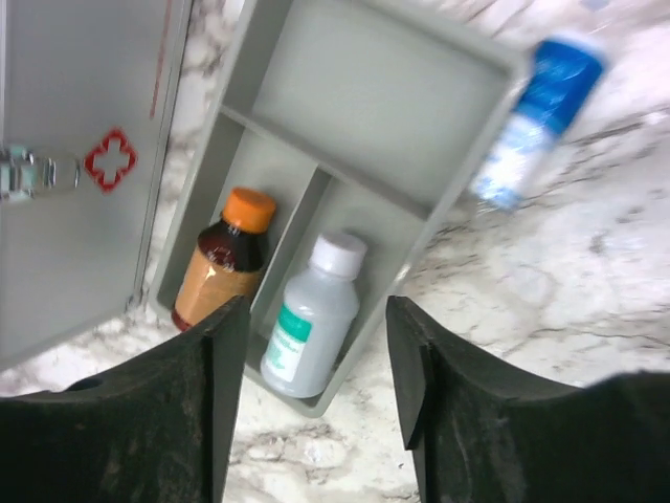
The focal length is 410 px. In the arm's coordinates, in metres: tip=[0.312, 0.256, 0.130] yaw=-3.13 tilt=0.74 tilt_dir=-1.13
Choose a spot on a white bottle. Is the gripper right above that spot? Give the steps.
White bottle: pixel (319, 309)
Where the gripper would land: (389, 245)
Gap right in the image ≈ -0.028 m
Gap up in the image ≈ -0.031 m
Image right, in the arm's axes = (cos(yaw), sin(yaw)) = (cos(-3.13), sin(-3.13)) = (-1.000, -0.012)
Image up, in the arm's axes = (-sin(yaw), cos(yaw)) = (0.012, -1.000)
Move = gap right × image right + gap up × image up = -0.028 × (-1.000, -0.012) + (-0.031) × (0.012, -1.000) = (0.028, 0.031) m
Target = tip + move = (0.312, 0.256) + (0.028, 0.031) = (0.340, 0.287) m
Distance to move = √(0.028² + 0.031²) = 0.042 m
Lined up (within 0.02 m)? 0.042 ≥ 0.02, so no
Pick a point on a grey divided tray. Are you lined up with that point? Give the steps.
Grey divided tray: pixel (361, 110)
Where the gripper would land: (389, 245)
Gap right in the image ≈ -0.016 m
Gap up in the image ≈ 0.079 m
Image right, in the arm's axes = (cos(yaw), sin(yaw)) = (cos(-3.13), sin(-3.13)) = (-1.000, -0.012)
Image up, in the arm's axes = (-sin(yaw), cos(yaw)) = (0.012, -1.000)
Move = gap right × image right + gap up × image up = -0.016 × (-1.000, -0.012) + 0.079 × (0.012, -1.000) = (0.017, -0.079) m
Target = tip + move = (0.312, 0.256) + (0.017, -0.079) = (0.329, 0.177) m
Distance to move = √(0.017² + (-0.079)²) = 0.081 m
Lined up (within 0.02 m)? 0.081 ≥ 0.02, so no
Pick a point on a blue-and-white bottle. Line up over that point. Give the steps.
Blue-and-white bottle: pixel (571, 62)
Where the gripper would land: (389, 245)
Gap right in the image ≈ 0.085 m
Gap up in the image ≈ 0.091 m
Image right, in the arm's axes = (cos(yaw), sin(yaw)) = (cos(-3.13), sin(-3.13)) = (-1.000, -0.012)
Image up, in the arm's axes = (-sin(yaw), cos(yaw)) = (0.012, -1.000)
Move = gap right × image right + gap up × image up = 0.085 × (-1.000, -0.012) + 0.091 × (0.012, -1.000) = (-0.084, -0.092) m
Target = tip + move = (0.312, 0.256) + (-0.084, -0.092) = (0.228, 0.164) m
Distance to move = √((-0.084)² + (-0.092)²) = 0.125 m
Lined up already (within 0.02 m)? 0.125 ≥ 0.02, so no
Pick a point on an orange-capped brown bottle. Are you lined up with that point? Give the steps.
Orange-capped brown bottle: pixel (226, 264)
Where the gripper would land: (389, 245)
Gap right in the image ≈ -0.088 m
Gap up in the image ≈ -0.009 m
Image right, in the arm's axes = (cos(yaw), sin(yaw)) = (cos(-3.13), sin(-3.13)) = (-1.000, -0.012)
Image up, in the arm's axes = (-sin(yaw), cos(yaw)) = (0.012, -1.000)
Move = gap right × image right + gap up × image up = -0.088 × (-1.000, -0.012) + (-0.009) × (0.012, -1.000) = (0.088, 0.010) m
Target = tip + move = (0.312, 0.256) + (0.088, 0.010) = (0.400, 0.266) m
Distance to move = √(0.088² + 0.010²) = 0.089 m
Lined up (within 0.02 m)? 0.089 ≥ 0.02, so no
